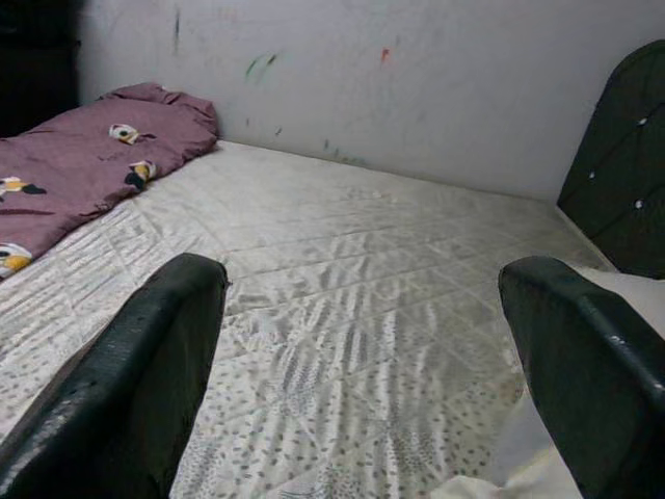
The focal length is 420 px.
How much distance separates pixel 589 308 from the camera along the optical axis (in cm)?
7.4

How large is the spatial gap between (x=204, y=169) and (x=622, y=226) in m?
1.116

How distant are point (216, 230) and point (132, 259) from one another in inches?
7.66

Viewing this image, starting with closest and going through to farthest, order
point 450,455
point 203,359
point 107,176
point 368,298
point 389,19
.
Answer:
point 203,359, point 450,455, point 368,298, point 107,176, point 389,19

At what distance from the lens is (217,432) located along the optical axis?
47.6cm

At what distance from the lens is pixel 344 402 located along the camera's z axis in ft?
1.774

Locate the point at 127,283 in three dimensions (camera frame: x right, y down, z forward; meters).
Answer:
(-0.337, 0.065, 0.700)

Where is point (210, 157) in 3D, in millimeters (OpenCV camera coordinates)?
(-382, -271, 1338)

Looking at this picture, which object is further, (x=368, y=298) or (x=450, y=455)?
(x=368, y=298)

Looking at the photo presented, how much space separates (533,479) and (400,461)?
0.448ft

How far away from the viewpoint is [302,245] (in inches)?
35.68

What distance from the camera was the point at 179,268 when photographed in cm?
9.0

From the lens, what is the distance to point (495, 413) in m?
0.564

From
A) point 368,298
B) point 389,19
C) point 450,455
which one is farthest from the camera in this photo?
point 389,19

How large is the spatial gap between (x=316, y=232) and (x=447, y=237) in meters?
0.334

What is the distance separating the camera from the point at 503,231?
3.772 feet

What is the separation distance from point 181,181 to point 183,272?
1117 millimetres

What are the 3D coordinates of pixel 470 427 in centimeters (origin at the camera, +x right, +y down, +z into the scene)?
(17.4, 23.2, 53.5)

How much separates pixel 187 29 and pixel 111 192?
75.8cm

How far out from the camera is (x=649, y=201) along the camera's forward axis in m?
0.965

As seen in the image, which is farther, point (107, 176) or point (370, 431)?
point (107, 176)

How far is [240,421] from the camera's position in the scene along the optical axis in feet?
1.621

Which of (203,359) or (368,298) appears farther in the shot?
(368,298)
